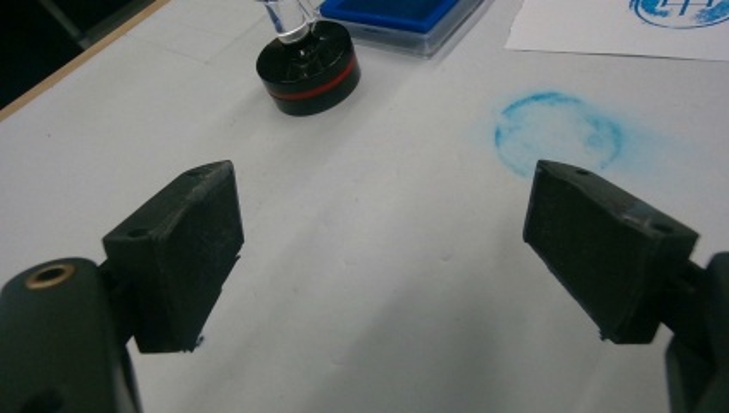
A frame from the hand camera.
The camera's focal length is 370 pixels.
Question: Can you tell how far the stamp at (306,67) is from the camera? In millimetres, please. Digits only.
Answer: 186

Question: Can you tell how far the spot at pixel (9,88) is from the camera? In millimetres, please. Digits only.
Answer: 1320

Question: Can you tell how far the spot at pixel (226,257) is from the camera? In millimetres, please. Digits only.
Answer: 94

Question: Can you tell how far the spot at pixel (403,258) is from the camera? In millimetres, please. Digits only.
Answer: 138

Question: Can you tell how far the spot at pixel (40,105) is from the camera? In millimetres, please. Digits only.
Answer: 315

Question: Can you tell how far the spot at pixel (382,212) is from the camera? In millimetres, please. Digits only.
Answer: 152

